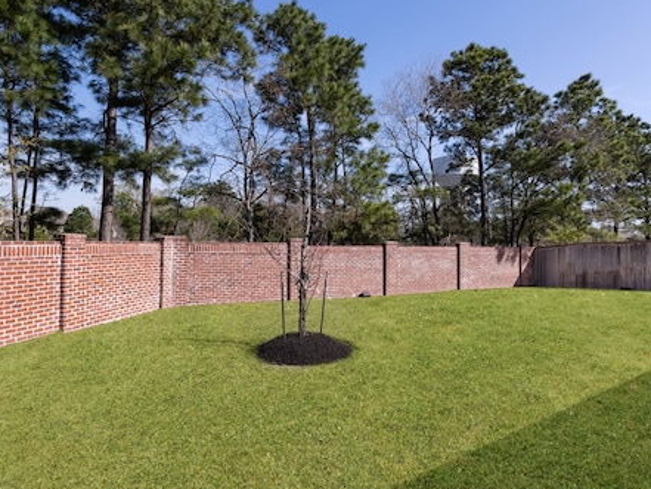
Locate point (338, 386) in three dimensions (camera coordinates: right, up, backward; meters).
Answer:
(0.16, -1.62, -4.61)

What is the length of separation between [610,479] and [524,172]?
16956 millimetres

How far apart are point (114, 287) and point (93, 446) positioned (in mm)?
4965

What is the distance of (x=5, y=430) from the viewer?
144 inches

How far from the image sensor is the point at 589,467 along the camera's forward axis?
292 centimetres

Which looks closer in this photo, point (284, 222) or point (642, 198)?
point (284, 222)

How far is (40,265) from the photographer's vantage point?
6366mm

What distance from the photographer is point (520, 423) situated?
3646 millimetres

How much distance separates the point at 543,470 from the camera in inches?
114

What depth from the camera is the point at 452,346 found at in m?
5.99

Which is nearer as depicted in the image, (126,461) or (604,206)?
(126,461)

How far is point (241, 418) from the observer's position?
3864 millimetres

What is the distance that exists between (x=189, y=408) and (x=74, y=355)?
2.50m

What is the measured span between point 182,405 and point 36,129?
1233 centimetres

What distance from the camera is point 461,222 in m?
20.5

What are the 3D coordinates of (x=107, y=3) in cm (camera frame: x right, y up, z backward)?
(-623, 690, -1164)

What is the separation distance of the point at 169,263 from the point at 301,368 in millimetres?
5534

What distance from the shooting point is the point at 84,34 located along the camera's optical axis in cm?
1196

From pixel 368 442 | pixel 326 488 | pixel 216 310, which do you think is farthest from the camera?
pixel 216 310

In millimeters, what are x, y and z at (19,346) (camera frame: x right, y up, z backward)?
(-4246, -1415, -5846)

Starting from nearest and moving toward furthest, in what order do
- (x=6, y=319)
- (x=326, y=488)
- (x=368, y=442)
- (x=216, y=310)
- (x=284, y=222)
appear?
(x=326, y=488) < (x=368, y=442) < (x=6, y=319) < (x=216, y=310) < (x=284, y=222)

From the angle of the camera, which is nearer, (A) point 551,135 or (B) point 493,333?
(B) point 493,333

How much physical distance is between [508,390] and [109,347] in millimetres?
5347
